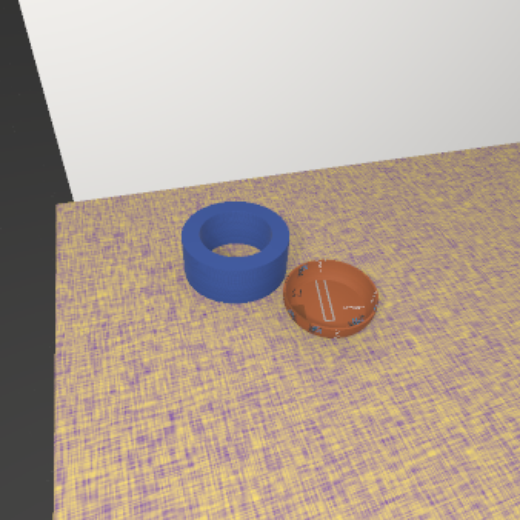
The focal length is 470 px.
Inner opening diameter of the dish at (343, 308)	90 millimetres
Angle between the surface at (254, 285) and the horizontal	90 deg
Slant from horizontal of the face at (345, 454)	0 deg
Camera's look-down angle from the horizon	43 deg
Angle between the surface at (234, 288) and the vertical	0 deg
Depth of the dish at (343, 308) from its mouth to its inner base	21 millimetres
